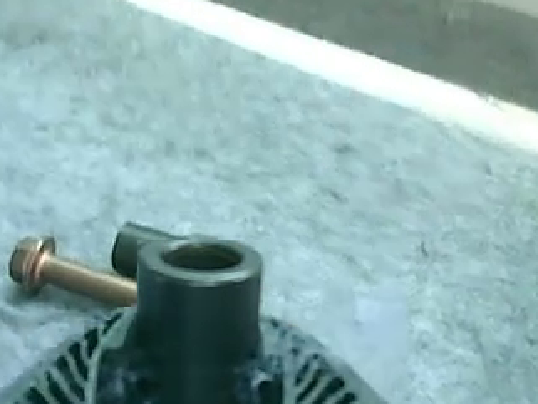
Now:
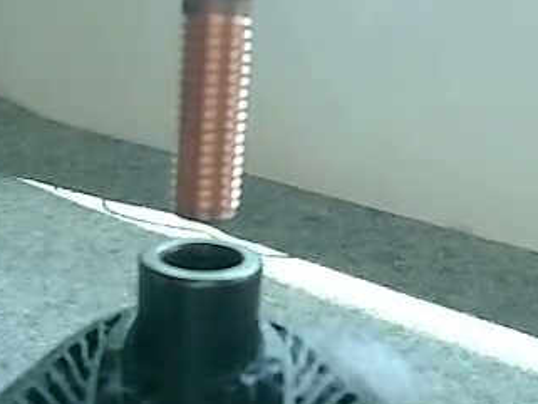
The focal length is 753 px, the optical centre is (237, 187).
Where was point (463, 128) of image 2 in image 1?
out of view
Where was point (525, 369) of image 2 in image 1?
[382, 98]
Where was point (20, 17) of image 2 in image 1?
out of view
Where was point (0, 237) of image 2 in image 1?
out of view
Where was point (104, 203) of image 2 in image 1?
out of view
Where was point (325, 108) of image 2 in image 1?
out of view
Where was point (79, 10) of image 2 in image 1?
out of view
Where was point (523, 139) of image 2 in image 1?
out of view
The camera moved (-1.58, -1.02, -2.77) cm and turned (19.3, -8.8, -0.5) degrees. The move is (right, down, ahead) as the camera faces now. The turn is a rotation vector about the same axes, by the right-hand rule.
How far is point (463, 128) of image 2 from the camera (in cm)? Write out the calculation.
Match in image 1: out of view, so can't triangulate
Estimated depth ≈ 49.4 cm
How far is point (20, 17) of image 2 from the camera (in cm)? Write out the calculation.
Match in image 1: out of view, so can't triangulate
Estimated depth ≈ 72.5 cm
